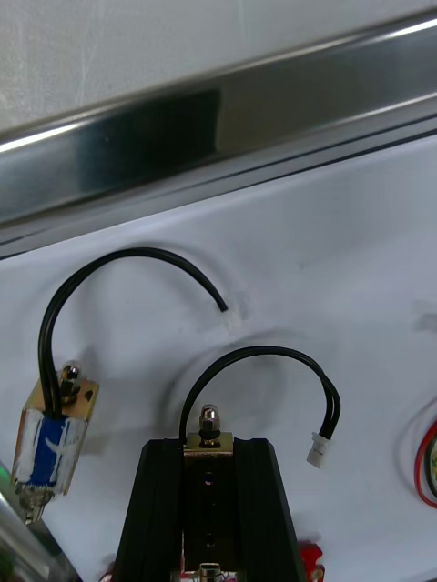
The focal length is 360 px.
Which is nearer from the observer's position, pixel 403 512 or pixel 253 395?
pixel 253 395

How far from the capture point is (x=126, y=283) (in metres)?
0.090

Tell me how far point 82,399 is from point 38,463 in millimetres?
20

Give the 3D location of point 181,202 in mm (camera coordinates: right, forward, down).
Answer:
(-6, 80, -18)

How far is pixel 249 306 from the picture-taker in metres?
0.099

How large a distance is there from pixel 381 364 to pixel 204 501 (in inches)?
2.70

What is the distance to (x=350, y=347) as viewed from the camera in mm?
110

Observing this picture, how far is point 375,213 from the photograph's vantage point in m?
0.094

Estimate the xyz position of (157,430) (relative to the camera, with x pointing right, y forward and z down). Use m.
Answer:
(-0.016, 0.110, 0.046)

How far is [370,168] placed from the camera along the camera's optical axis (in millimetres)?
90

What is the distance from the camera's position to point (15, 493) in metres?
0.100

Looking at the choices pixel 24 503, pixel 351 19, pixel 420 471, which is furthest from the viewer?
pixel 420 471

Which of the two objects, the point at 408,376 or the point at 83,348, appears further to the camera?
the point at 408,376

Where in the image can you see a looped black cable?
(260, 353)

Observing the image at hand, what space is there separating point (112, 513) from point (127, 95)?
12.7cm

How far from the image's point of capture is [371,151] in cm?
8.8

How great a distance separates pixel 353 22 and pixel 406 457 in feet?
0.474

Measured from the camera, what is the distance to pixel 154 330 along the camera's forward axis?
97 millimetres
